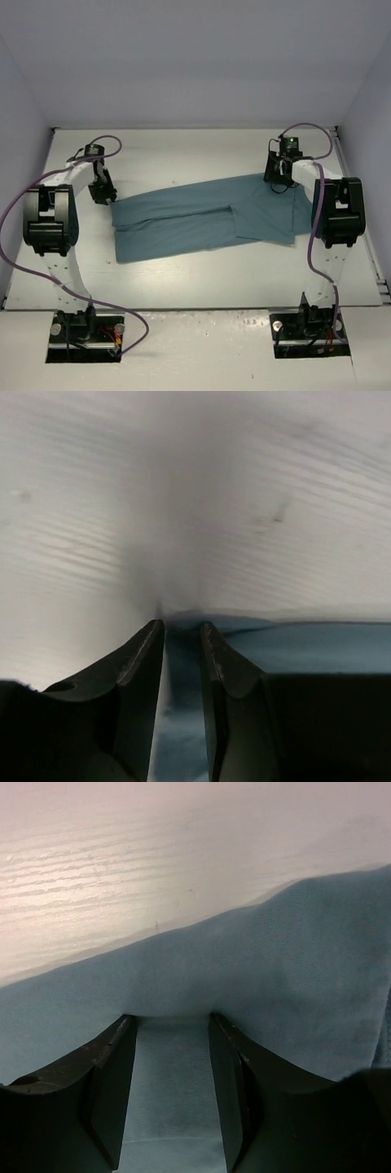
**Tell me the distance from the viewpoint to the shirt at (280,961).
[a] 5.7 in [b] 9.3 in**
[a] 5.7 in

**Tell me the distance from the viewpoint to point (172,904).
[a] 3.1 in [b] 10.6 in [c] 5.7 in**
[c] 5.7 in

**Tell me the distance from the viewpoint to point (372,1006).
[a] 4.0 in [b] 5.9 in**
[b] 5.9 in

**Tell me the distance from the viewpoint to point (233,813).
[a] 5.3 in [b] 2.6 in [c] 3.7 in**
[a] 5.3 in

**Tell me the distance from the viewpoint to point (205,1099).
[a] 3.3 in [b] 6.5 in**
[b] 6.5 in

